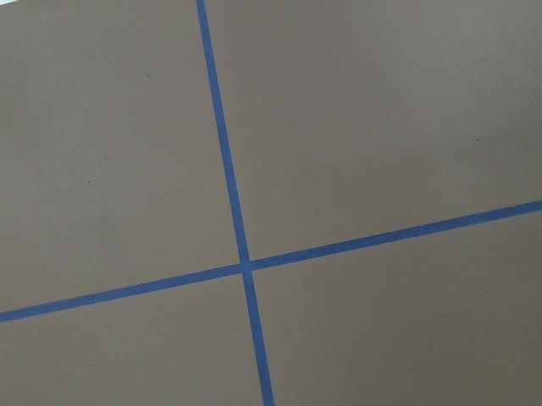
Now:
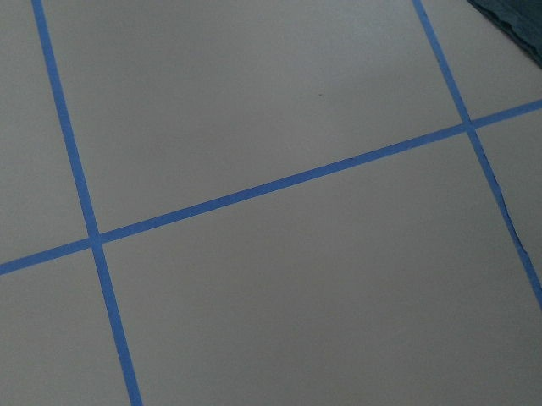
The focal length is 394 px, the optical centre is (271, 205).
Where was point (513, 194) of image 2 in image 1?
out of view
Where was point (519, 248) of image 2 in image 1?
out of view
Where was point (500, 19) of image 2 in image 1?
out of view
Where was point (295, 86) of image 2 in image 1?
[452, 128]
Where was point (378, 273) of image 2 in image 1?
[537, 335]
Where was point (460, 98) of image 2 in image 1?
out of view
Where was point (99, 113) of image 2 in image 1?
[256, 145]
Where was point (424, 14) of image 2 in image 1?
out of view
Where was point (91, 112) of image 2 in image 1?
[249, 144]
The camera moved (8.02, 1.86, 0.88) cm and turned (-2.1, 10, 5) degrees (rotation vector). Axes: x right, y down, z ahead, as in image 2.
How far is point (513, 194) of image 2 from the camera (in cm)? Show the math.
In image 1: out of view, so can't triangulate
Depth by eye ≈ 41.4 cm
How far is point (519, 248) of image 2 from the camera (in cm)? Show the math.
In image 1: out of view, so can't triangulate
Depth by eye ≈ 40.5 cm
